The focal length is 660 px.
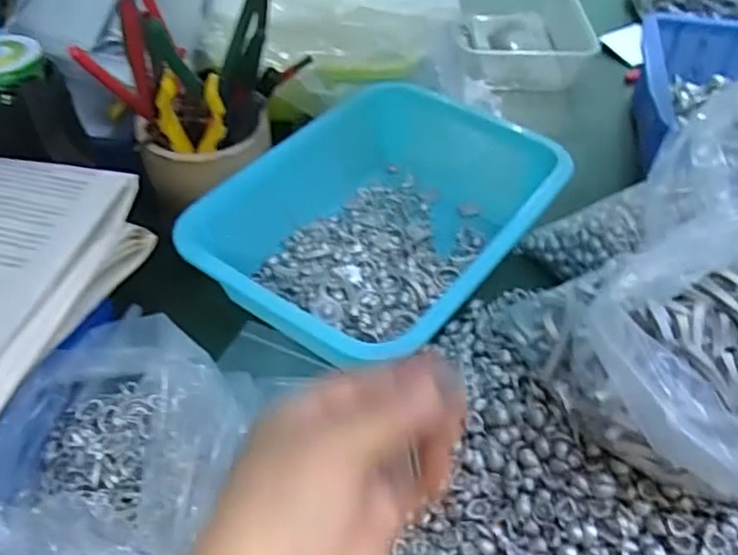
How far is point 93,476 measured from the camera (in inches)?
14.10

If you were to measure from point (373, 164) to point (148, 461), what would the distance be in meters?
0.324

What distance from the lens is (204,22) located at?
565 millimetres

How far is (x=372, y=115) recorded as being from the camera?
0.573m

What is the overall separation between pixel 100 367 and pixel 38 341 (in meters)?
0.079

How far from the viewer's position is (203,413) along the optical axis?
0.392 metres

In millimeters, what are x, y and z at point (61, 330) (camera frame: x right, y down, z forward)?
(-158, 27, 341)

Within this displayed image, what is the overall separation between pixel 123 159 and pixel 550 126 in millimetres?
416

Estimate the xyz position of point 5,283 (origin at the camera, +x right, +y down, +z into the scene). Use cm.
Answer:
(-18.7, 0.3, 34.0)

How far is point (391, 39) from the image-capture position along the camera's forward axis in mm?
578

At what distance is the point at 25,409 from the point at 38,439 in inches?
0.96

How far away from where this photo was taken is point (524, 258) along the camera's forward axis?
534 millimetres

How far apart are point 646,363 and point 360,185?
1.027 feet

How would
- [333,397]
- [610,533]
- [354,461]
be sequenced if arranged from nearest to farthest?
[354,461] → [333,397] → [610,533]

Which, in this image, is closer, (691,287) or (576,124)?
(691,287)

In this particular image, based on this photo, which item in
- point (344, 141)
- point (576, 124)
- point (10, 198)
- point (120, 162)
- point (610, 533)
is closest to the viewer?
point (610, 533)

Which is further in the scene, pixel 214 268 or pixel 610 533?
pixel 214 268

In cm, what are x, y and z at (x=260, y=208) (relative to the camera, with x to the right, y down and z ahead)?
(-8.3, -5.3, 50.8)

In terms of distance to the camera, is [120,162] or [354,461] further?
[120,162]

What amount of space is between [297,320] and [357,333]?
0.244ft

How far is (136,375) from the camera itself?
41.6 centimetres

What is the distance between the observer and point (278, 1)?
1.920ft

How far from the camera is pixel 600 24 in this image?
2.744 feet
